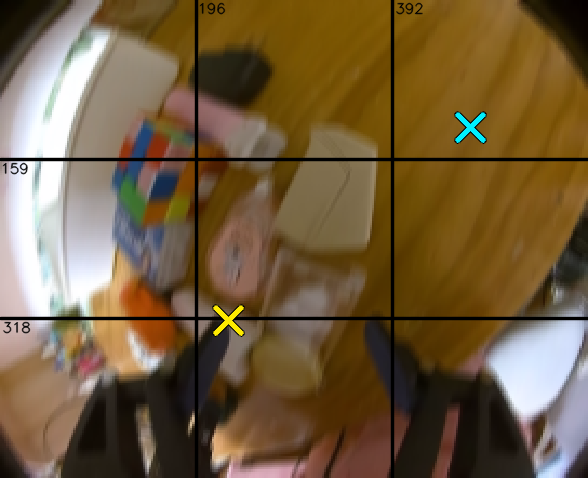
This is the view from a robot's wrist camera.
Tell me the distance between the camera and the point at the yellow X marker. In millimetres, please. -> 144
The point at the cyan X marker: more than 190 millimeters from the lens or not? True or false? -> False
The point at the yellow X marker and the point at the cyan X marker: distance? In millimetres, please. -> 189
